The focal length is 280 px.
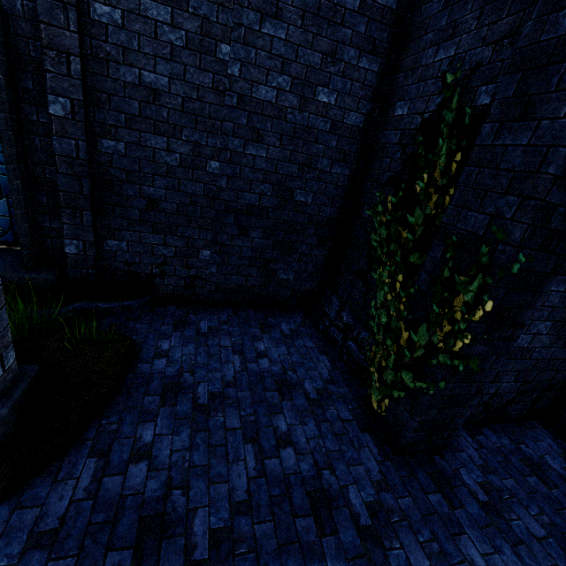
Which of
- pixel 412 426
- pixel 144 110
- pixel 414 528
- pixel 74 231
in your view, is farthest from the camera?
pixel 74 231

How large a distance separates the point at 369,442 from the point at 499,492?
1.49 metres

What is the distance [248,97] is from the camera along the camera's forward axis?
13.8ft

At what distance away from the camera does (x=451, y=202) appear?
288 cm

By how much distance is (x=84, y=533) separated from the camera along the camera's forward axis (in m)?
2.21

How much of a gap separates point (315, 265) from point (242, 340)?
2.10 metres

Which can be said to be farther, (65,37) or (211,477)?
(65,37)

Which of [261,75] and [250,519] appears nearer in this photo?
[250,519]

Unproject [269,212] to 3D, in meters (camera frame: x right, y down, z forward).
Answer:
(-0.24, -1.25, 5.05)

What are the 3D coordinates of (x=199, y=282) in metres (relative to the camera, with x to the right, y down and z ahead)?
(-1.57, -0.01, 5.32)

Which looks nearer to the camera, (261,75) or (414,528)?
(414,528)

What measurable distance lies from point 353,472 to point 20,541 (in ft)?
9.48

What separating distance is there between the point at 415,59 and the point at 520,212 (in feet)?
10.2

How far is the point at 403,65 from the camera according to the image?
422cm

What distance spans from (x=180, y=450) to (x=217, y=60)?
4934 millimetres

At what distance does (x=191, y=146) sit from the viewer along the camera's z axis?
4.32 m

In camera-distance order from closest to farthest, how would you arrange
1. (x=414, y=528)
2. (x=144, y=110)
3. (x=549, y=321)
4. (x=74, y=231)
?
(x=414, y=528)
(x=549, y=321)
(x=144, y=110)
(x=74, y=231)

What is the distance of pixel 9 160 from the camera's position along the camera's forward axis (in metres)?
3.67

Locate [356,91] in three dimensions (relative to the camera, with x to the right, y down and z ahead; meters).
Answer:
(1.18, -3.06, 4.52)

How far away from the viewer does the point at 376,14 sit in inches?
163

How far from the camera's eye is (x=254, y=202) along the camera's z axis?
4906 mm

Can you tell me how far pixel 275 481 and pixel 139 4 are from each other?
5750 mm

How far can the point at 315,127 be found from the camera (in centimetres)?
461
